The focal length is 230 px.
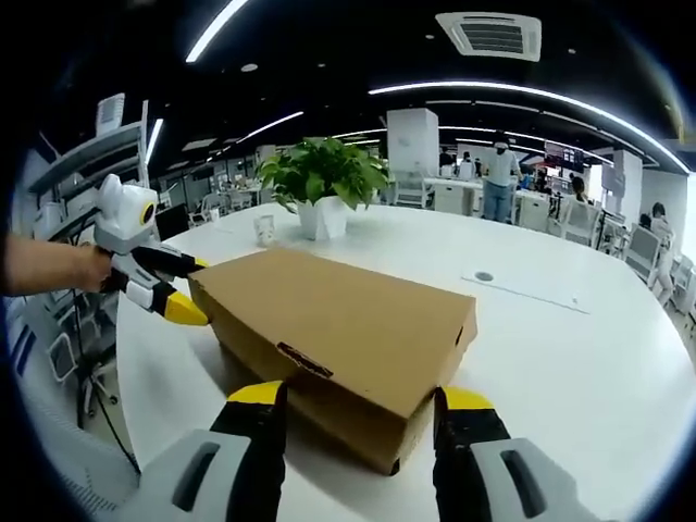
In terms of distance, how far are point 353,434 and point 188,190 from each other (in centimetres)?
691.6

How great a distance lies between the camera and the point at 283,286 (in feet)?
0.59

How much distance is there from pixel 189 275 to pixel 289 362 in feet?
0.67

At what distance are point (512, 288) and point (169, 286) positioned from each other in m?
0.52

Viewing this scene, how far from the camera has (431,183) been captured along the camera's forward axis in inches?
113.79

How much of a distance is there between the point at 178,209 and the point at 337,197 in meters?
2.38

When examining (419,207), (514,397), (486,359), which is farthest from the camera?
(419,207)

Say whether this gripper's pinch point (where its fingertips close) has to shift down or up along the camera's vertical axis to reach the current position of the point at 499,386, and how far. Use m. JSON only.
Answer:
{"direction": "down", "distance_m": 0.062}

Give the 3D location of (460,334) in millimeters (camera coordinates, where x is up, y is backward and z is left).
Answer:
(-35, -134, -65)

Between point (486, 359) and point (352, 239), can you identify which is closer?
point (486, 359)

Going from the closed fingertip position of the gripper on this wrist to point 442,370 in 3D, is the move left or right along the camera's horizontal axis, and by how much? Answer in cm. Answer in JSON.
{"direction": "right", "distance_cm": 3.1}

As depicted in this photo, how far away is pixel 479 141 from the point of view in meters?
4.78

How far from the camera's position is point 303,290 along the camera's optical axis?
0.567 feet

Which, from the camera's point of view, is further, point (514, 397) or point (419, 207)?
point (419, 207)

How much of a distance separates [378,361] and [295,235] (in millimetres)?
693

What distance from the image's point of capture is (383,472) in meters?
0.14

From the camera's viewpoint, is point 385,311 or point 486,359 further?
point 486,359

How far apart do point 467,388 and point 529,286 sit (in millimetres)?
299

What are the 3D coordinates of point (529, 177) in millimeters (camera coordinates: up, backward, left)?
(2266, -3714, -3790)

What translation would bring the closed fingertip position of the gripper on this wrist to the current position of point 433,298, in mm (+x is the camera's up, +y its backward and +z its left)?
(41, -35, -43)

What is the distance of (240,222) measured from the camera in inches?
42.48

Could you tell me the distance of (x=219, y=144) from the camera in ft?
14.98

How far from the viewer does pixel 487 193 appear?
88.82 inches

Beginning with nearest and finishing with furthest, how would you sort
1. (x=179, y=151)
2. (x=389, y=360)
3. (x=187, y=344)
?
(x=389, y=360) < (x=187, y=344) < (x=179, y=151)

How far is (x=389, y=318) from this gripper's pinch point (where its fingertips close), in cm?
3.5

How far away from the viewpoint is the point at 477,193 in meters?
2.88

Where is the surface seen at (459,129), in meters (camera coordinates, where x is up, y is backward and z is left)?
(4.004, -4.773, -2.690)
